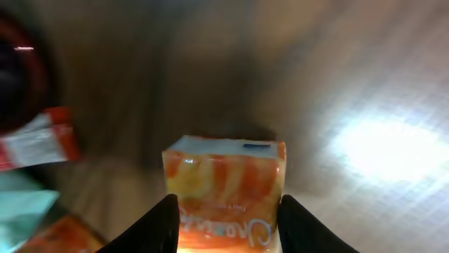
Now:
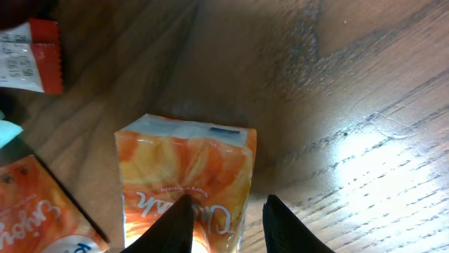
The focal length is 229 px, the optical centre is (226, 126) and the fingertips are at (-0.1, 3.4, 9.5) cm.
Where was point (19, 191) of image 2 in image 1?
[63, 245]
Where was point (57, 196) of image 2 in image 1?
[94, 242]
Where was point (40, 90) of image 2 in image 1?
[65, 159]
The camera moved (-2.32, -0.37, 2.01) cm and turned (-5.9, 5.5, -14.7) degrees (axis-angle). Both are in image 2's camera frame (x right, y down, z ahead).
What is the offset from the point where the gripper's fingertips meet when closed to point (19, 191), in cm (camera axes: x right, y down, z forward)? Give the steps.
Match in image 1: (63, 245)
Lens distortion: small
Without the rotation = (63, 245) rotated by (5.9, -5.5, 14.7) degrees = (11, 176)
Disparity in y = 176 - 191 = -15 px
Pixels from centre = 176 - 126 = 50 px
Depth = (focal length * move down - pixels from centre * move ahead) / disparity = (229 * (-0.37) - 50 * 2.01) / (-15) = (-84.73 - 100.5) / (-15) = -185.23 / (-15) = 12.3 cm
Right of the camera ≈ -11.3 cm
Down from the camera ≈ 3.5 cm
Offset = (right, down, depth) - fingertips = (-11.3, 3.5, 12.3) - (-0.1, 3.4, 9.5) = (-11.2, 0.1, 2.8) cm
Would closing now pinch that exact spot? no
